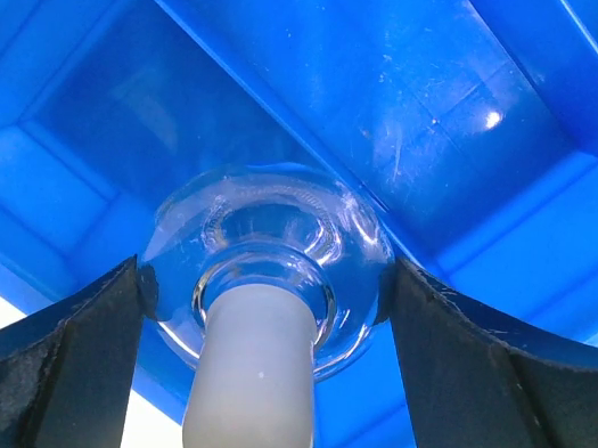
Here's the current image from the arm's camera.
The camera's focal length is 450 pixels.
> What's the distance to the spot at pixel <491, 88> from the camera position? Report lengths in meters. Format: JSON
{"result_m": 0.188}
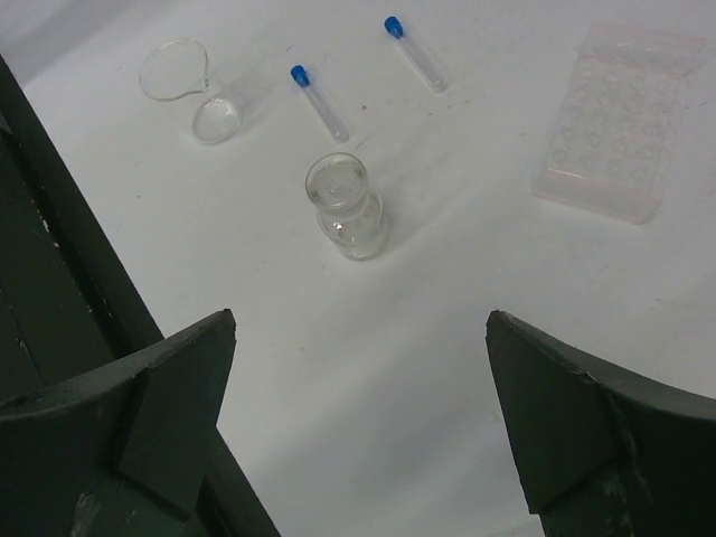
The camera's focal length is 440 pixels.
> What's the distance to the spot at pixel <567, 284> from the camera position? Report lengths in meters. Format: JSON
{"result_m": 0.304}
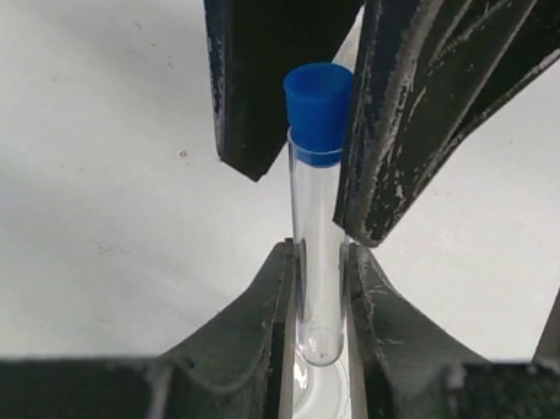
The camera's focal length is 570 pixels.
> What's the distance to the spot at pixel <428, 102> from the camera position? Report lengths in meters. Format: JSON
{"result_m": 0.099}
